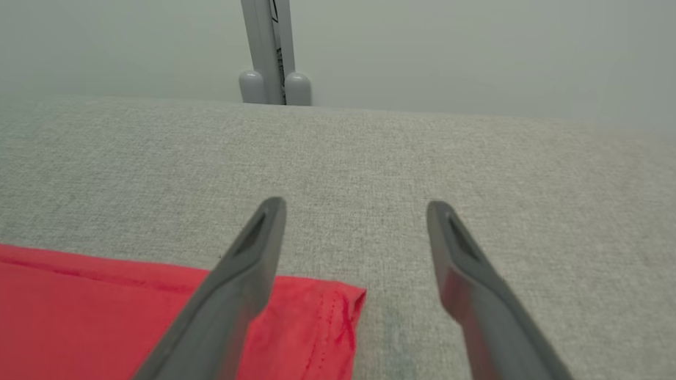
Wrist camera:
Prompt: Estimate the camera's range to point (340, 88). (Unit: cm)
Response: 54.8 centimeters

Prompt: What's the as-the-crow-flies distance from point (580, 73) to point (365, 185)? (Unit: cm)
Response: 45.6 centimeters

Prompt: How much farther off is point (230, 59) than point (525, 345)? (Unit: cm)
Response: 47.0 centimeters

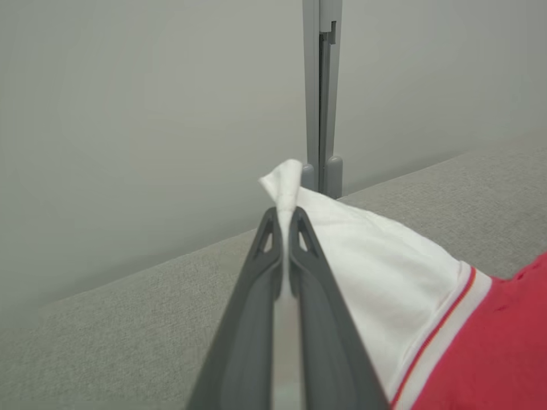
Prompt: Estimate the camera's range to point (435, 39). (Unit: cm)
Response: 47.5 centimeters

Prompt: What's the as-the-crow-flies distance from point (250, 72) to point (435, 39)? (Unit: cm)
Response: 34.9 centimeters

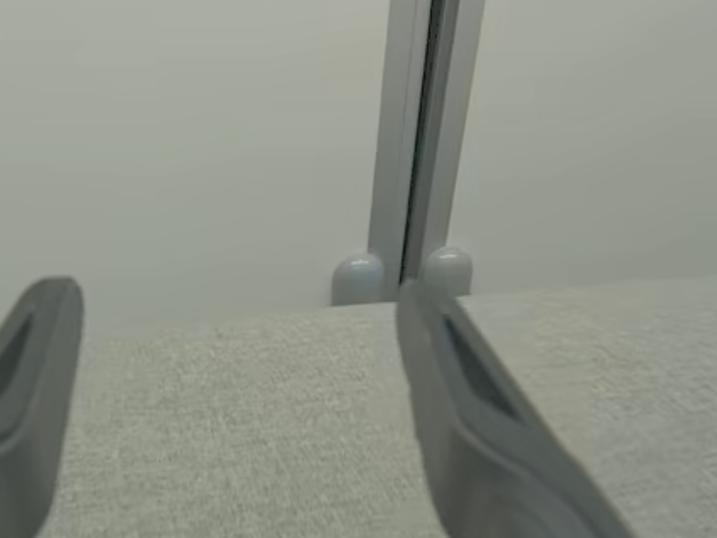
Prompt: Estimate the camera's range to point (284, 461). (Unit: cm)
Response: 22.6 centimeters

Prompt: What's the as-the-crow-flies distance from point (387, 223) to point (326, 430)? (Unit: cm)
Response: 39.1 centimeters

